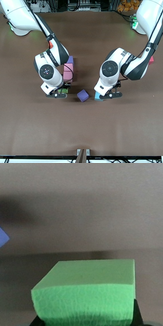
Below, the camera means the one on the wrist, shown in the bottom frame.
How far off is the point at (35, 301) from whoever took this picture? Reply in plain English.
Roughly 0.131 m from the viewpoint.
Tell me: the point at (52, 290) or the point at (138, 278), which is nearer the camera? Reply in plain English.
The nearer one is the point at (52, 290).
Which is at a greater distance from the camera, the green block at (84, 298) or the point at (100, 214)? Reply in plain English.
The point at (100, 214) sits farther back.
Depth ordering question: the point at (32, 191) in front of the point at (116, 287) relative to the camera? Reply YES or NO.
NO
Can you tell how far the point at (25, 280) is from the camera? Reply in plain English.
I'd say 0.245 m.
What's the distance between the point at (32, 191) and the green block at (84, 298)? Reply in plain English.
Best guess: 0.132 m.
